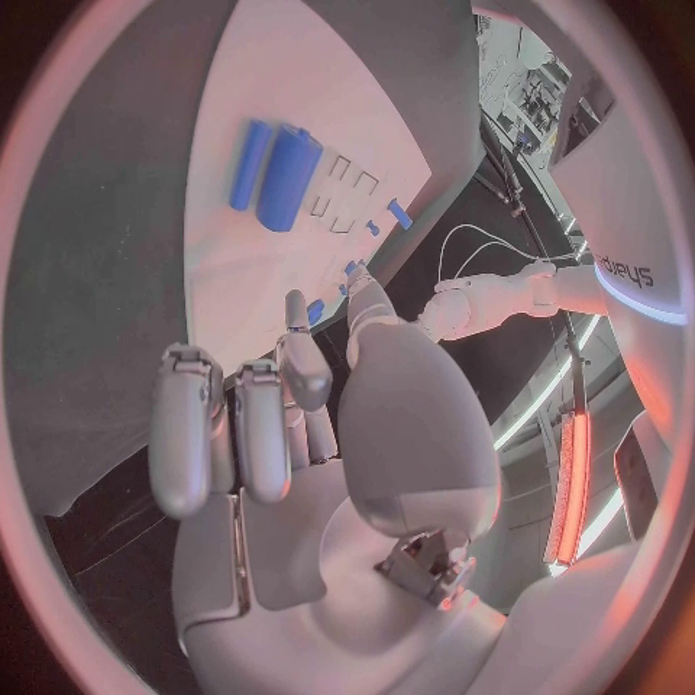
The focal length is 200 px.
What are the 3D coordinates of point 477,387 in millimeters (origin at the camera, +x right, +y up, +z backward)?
(761, -184, -927)

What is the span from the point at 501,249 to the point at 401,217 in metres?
0.63

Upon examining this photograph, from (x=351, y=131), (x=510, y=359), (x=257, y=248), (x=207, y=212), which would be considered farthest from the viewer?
(x=510, y=359)

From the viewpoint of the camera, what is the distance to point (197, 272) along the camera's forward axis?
136mm

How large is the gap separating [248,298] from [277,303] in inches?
2.49

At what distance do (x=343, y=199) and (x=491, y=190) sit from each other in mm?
751

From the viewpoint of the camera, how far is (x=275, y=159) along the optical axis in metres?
0.10

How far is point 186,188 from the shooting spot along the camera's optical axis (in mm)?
85

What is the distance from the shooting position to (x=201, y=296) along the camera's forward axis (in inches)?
6.20

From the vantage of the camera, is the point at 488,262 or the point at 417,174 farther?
the point at 488,262

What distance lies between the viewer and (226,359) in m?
0.28

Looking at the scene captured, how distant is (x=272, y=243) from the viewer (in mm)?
182

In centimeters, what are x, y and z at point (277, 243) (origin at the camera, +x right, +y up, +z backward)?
(-6.6, 8.5, -18.6)

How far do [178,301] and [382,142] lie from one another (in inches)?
9.59

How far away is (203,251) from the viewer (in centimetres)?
12.7

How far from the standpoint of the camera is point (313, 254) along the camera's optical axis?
250 mm

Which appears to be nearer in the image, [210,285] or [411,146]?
[210,285]

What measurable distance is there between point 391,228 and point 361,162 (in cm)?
22.4

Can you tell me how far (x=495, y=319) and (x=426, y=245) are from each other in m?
0.46

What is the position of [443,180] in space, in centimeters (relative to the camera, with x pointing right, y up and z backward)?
(24.9, 32.1, -36.9)

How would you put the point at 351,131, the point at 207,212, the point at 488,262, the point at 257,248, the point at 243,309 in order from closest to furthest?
the point at 207,212 < the point at 351,131 < the point at 257,248 < the point at 243,309 < the point at 488,262

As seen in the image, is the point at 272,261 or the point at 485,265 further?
the point at 485,265

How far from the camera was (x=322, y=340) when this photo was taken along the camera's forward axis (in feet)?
3.86
